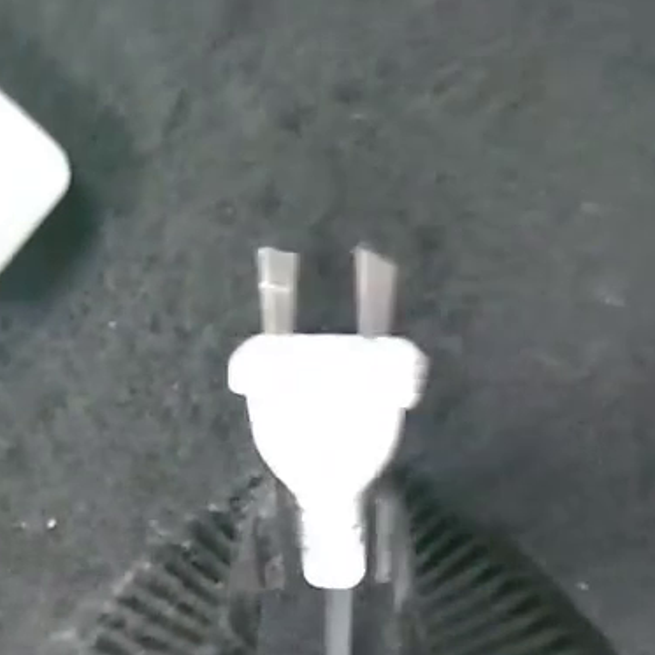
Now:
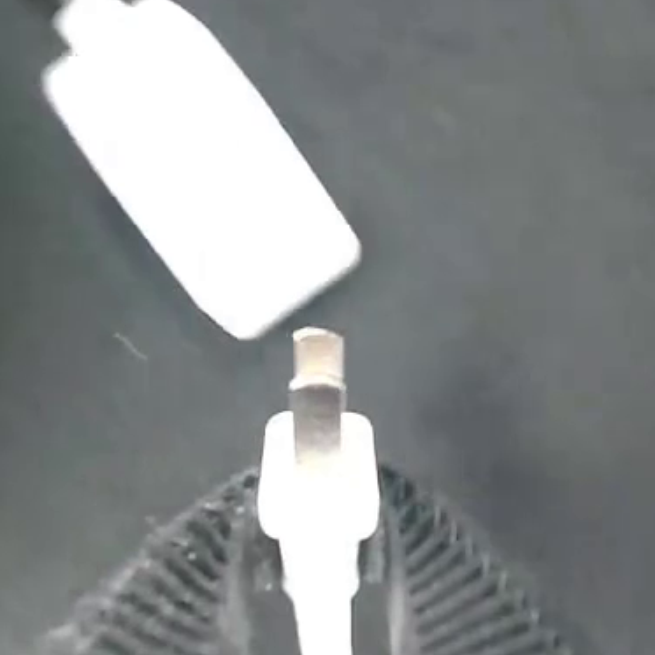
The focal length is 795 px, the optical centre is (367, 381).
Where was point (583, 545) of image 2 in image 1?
[532, 515]
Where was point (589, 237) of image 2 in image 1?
[468, 67]
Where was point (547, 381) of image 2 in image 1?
[437, 305]
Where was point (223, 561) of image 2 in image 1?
on the gripper
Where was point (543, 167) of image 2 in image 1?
out of view
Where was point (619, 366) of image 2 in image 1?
[550, 264]
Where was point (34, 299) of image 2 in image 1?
out of view
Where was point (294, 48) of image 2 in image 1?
out of view
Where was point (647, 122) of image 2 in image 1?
out of view
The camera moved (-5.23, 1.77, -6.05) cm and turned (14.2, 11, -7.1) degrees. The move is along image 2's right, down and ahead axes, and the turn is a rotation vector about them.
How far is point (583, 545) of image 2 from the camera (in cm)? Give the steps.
In image 1: (532, 515)
Lens distortion: small
Corrected for the turn = (532, 515) rotated by (-14.2, -11, 7.1) degrees = (352, 738)
Disparity in x = 352 − 583 = -231 px
Pixels from centre = 352 − 367 = -15 px
Depth = (focal length × move right − pixels from centre × move ahead) ÷ disparity = (795 × (-5.23) − (-15) × (-6.05)) ÷ (-231) = (-4157.85 − 90.75) ÷ (-231) = -4248.6 ÷ (-231) = 18.4 cm
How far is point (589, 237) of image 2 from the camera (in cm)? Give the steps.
In image 1: (468, 67)
Lens distortion: small
Corrected for the turn = (468, 67) rotated by (-14.2, -11, 7.1) degrees = (337, 285)
Disparity in x = 337 − 589 = -252 px
Pixels from centre = 337 − 367 = -30 px
Depth = (focal length × move right − pixels from centre × move ahead) ÷ disparity = (795 × (-5.23) − (-30) × (-6.05)) ÷ (-252) = (-4157.85 − 181.5) ÷ (-252) = -4339.35 ÷ (-252) = 17.2 cm
